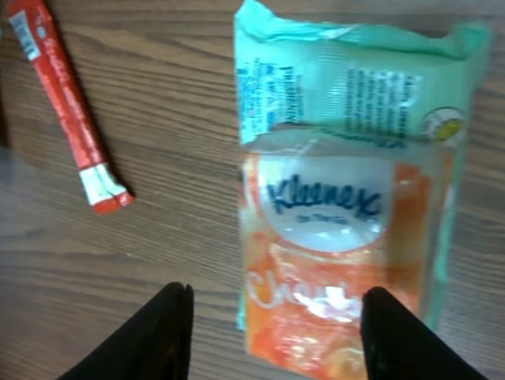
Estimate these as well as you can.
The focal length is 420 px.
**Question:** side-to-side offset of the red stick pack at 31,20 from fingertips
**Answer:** Best guess: 16.6 centimetres left.

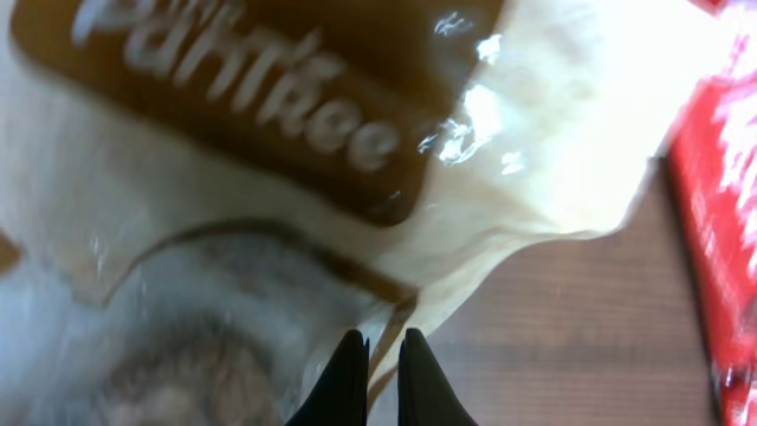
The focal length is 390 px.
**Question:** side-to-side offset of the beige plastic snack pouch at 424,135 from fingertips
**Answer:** Best guess: 1.2 centimetres right.

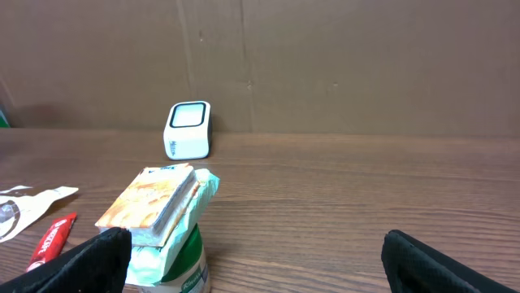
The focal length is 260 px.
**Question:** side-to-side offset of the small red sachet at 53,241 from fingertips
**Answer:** Best guess: 26.9 centimetres left.

